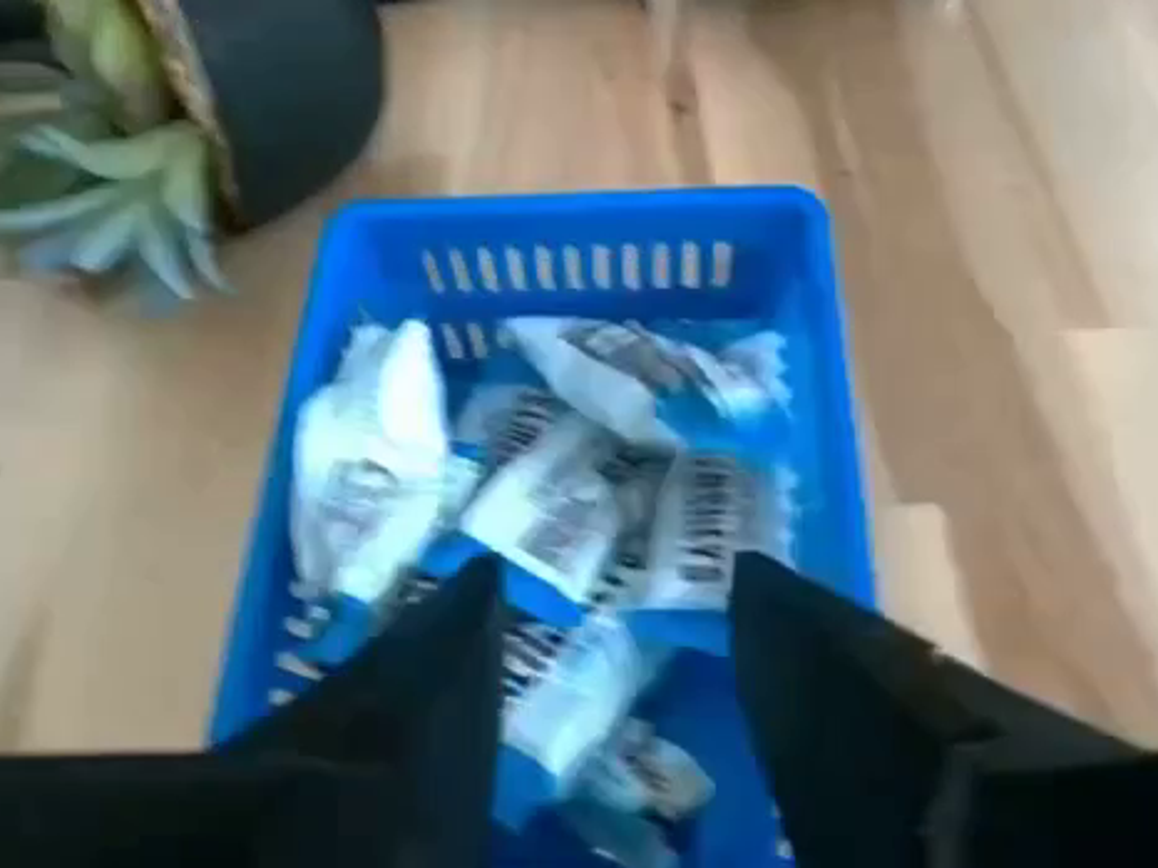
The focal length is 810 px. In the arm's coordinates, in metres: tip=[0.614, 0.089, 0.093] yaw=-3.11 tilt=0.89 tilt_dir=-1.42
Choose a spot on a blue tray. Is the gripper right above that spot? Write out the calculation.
Blue tray: at (786, 274)
Spot straight below the gripper: (646, 687)
Offset right in the picture ≈ 0.036 m
Offset up in the picture ≈ 0.085 m
Picture right, in the arm's axes = (cos(yaw), sin(yaw)) = (cos(-3.11), sin(-3.11)) = (-1.000, -0.032)
Picture up, in the arm's axes = (-sin(yaw), cos(yaw)) = (0.032, -1.000)
Move = offset right × picture right + offset up × picture up = 0.036 × (-1.000, -0.032) + 0.085 × (0.032, -1.000) = (-0.033, -0.086) m
New position = tip + move = (0.614, 0.089) + (-0.033, -0.086) = (0.581, 0.003) m
Length of the move = √((-0.033)² + (-0.086)²) = 0.092 m
Lined up (within 0.02 m)? 0.092 ≥ 0.02, so no
